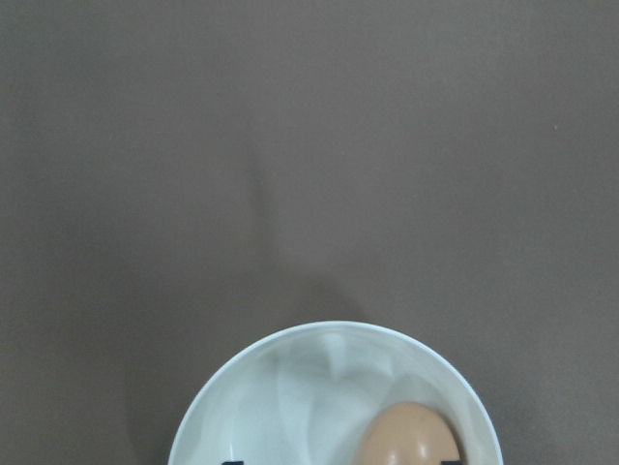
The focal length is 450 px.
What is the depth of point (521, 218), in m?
0.214
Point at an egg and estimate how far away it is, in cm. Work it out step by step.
Position in the image: (407, 435)
Edges: (364, 433), (452, 433)
Size in pixels = 452 - 364 = 88 px
Physical size ~ 3.6 cm
Distance = focal length * physical size / size in pixels = 450 * 3.6 / 88 = 18.4 cm
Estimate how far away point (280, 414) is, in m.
0.202
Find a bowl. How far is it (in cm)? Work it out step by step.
Position in the image: (295, 399)
Edges: (197, 393), (475, 393)
Size in pixels = 475 - 197 = 278 px
Physical size ~ 11.3 cm
Distance = focal length * physical size / size in pixels = 450 * 11.3 / 278 = 18.3 cm
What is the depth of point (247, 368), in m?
0.194
